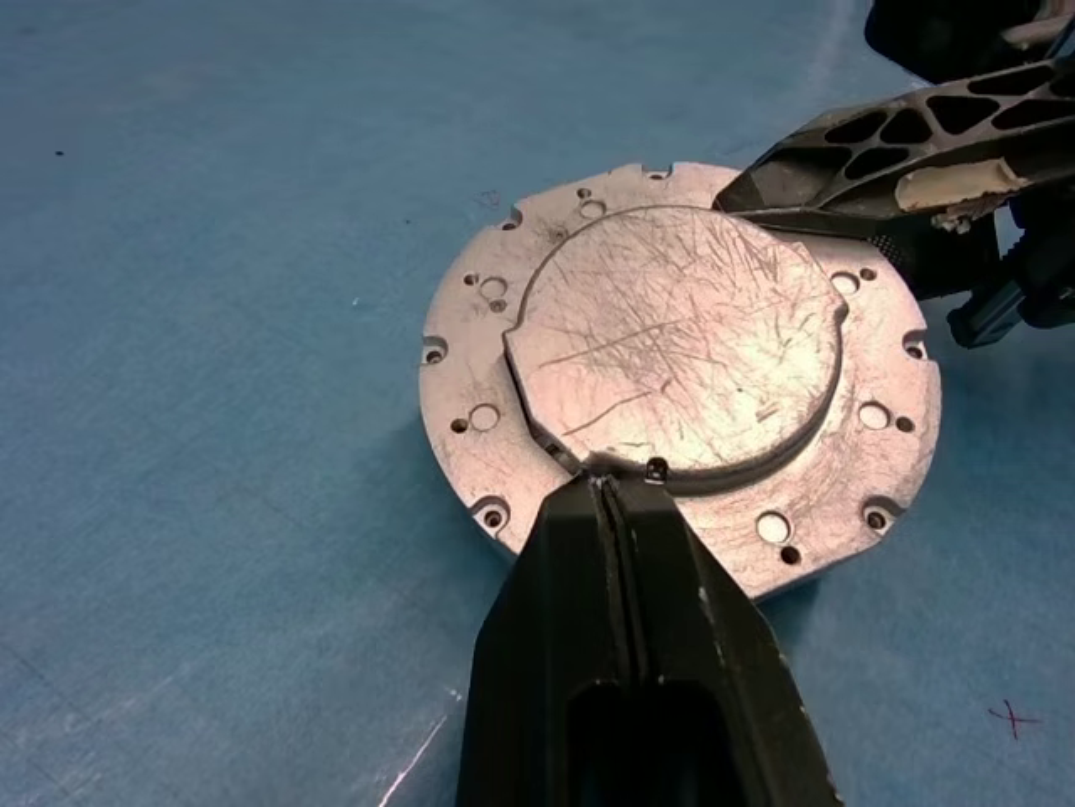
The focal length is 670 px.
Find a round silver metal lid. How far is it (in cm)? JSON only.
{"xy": [625, 327], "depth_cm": 11.4}
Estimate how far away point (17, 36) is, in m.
0.261
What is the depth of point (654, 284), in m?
0.119
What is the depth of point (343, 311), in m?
0.173
